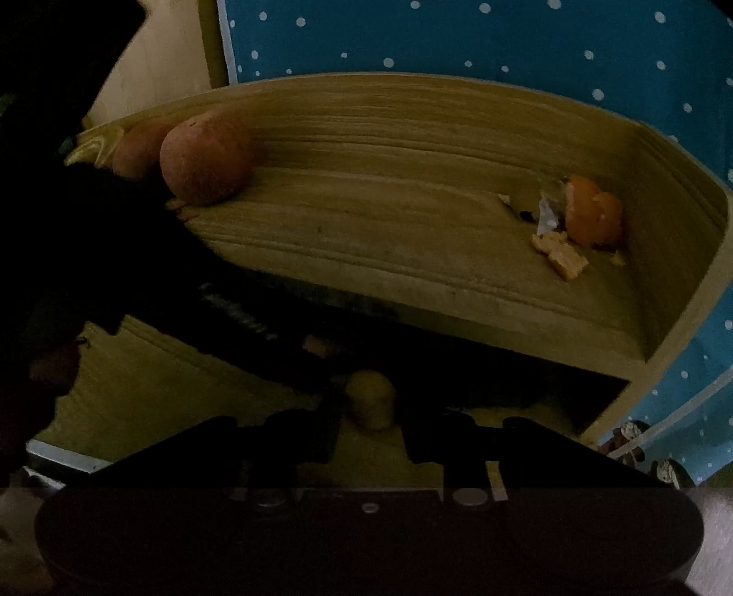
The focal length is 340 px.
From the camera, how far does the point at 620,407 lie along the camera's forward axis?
0.396 ft

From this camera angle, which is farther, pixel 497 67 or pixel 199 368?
pixel 199 368

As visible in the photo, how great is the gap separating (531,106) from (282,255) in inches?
5.98

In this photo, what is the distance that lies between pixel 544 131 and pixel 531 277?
0.285 ft

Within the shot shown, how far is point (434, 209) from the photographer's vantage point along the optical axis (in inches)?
6.79

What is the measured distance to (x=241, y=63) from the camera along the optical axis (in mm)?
191

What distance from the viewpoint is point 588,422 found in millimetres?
140

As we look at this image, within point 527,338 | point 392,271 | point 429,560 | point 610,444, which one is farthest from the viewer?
point 610,444

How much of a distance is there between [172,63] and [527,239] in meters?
0.310

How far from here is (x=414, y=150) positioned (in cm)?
18.6

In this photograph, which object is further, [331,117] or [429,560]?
[331,117]

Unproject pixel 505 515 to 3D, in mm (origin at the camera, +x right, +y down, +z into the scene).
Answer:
(23, 34, 48)

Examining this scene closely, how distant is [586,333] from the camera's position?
114 mm

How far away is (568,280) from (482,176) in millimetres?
84

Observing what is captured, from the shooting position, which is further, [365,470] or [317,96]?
[317,96]

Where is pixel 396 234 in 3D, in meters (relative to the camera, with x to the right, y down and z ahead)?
(0.012, -0.038, 0.160)

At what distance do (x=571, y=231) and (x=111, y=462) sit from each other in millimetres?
285

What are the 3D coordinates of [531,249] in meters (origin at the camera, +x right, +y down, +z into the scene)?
(0.076, -0.031, 0.146)

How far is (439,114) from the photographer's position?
0.545 feet

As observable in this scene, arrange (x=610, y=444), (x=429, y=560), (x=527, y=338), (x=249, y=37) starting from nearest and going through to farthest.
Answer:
(x=429, y=560)
(x=527, y=338)
(x=249, y=37)
(x=610, y=444)

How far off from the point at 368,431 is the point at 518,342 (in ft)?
0.279

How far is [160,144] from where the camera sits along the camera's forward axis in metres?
0.190

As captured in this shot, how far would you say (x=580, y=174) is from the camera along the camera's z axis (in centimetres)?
15.2
